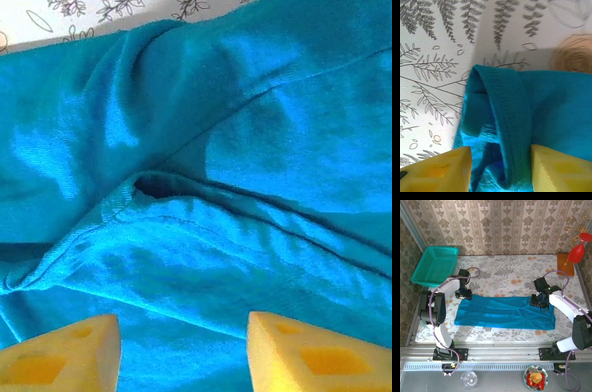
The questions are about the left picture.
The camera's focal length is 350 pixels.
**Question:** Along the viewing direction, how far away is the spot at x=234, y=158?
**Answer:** 13.6 cm.

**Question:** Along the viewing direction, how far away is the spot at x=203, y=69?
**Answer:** 13.0 cm.

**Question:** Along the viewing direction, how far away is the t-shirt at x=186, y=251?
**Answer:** 14.7 cm.

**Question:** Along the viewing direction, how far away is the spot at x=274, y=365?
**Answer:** 7.1 cm.

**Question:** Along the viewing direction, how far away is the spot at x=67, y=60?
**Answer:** 13.9 cm.

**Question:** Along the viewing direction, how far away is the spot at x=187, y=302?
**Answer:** 14.8 cm.

